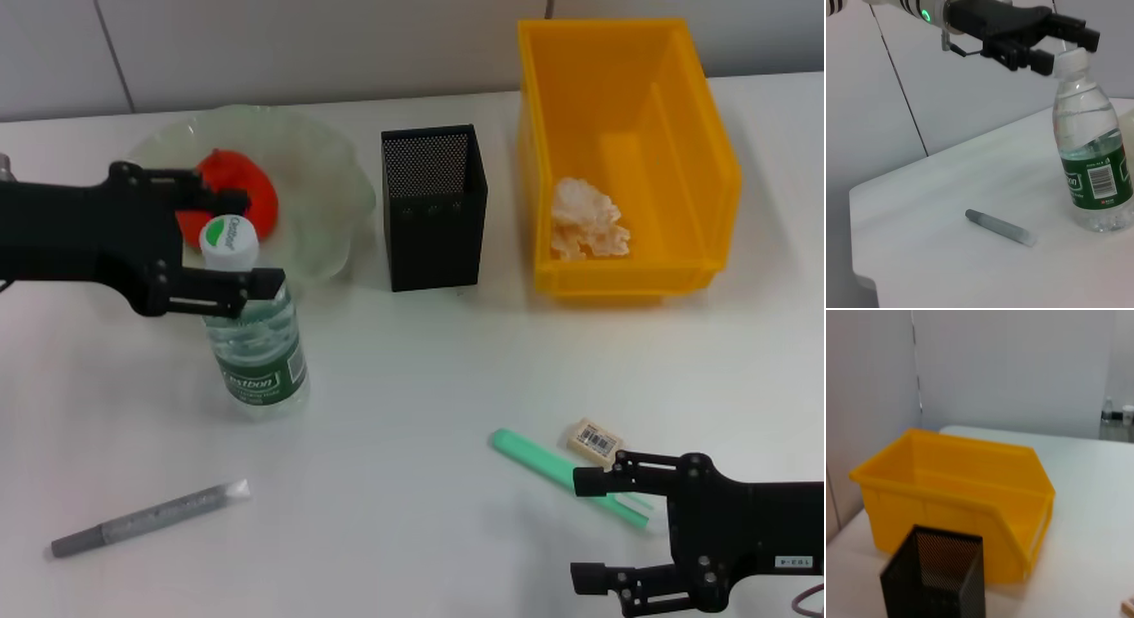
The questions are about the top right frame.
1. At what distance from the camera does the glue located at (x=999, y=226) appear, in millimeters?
448 mm
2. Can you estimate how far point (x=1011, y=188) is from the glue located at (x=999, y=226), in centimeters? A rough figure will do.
12 cm
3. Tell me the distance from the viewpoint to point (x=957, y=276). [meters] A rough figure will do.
0.39 m
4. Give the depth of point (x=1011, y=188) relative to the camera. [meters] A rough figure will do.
0.56 m
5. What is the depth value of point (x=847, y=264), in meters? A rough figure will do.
0.88 m
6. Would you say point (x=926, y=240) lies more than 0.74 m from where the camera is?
No
